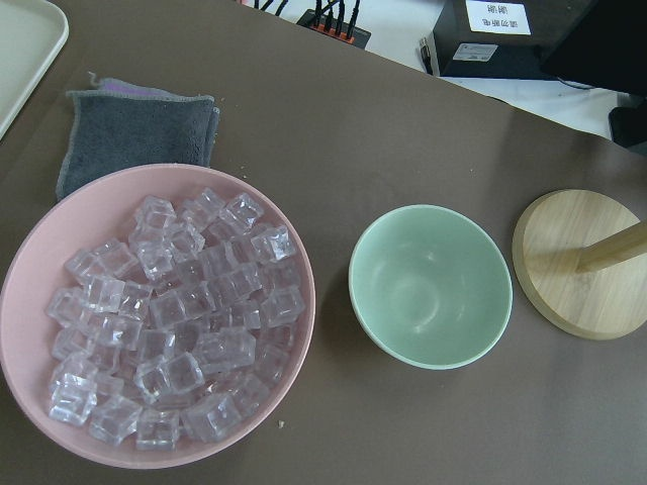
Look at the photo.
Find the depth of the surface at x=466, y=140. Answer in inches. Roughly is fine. 19 inches
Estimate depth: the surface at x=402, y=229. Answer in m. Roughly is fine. 0.40 meters
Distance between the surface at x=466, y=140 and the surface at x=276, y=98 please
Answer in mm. 201 millimeters
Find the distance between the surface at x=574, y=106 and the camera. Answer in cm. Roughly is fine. 65 centimeters
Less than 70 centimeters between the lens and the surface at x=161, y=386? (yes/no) Yes
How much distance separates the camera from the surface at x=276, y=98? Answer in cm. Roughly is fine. 47 centimeters
